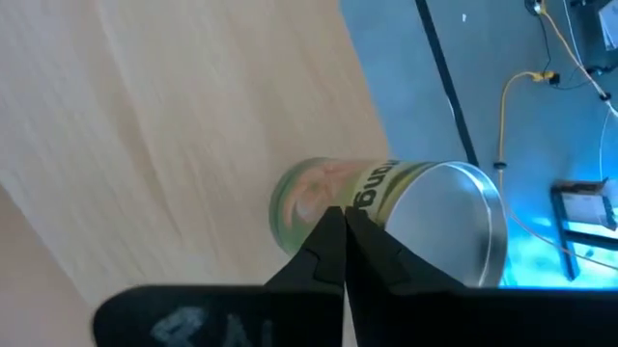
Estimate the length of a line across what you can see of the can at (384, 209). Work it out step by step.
Actual span ≈ 11.6 cm
Endpoints: (273, 190), (506, 231)
Apparent span = √((506 − 273)² + (231 − 190)²) = 237 px
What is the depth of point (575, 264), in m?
2.287
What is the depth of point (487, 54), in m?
1.748
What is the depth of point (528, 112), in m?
1.945
